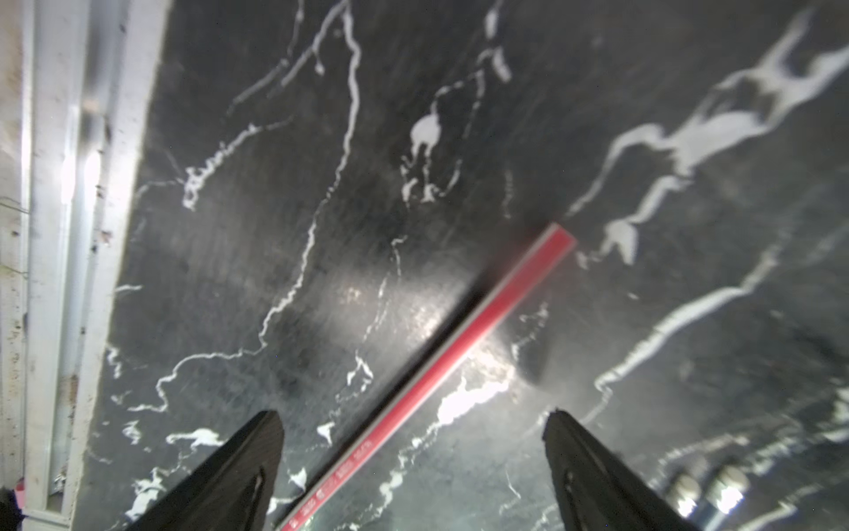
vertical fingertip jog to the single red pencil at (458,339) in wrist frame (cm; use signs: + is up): 2.7
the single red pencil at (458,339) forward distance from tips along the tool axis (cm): 0.9
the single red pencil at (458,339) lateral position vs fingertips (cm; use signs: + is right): 1.3
